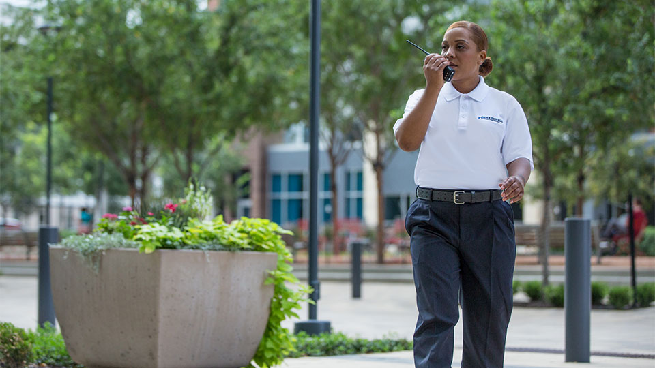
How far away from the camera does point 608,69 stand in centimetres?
1334

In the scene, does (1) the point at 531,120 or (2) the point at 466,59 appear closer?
(2) the point at 466,59

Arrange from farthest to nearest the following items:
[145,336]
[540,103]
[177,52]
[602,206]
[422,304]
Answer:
1. [602,206]
2. [177,52]
3. [540,103]
4. [145,336]
5. [422,304]

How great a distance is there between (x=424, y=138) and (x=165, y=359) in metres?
2.32

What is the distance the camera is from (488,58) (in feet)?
13.5

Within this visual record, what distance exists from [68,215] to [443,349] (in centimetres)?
6147

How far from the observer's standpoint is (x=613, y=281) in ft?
60.0

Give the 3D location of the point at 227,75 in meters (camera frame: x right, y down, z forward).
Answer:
(-2.41, -2.61, 21.86)

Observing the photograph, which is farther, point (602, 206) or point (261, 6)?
point (602, 206)

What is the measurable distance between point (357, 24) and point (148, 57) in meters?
5.66

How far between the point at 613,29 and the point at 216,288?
937 cm

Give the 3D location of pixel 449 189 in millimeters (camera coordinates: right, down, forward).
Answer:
(523, 22, 3865)

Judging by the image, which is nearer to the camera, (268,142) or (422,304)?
(422,304)

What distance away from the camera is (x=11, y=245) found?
1208 inches

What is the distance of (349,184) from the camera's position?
46.2 m

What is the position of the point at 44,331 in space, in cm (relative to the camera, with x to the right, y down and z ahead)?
(-238, 124, 759)

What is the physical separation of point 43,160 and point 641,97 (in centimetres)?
4365

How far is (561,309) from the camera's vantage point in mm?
13039

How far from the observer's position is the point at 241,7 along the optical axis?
21797mm

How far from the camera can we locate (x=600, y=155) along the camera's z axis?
26.6 meters

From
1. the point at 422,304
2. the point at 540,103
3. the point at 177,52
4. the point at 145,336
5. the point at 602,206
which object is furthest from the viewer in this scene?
the point at 602,206

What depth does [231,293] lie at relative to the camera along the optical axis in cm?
559

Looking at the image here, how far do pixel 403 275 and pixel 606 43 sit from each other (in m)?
9.76
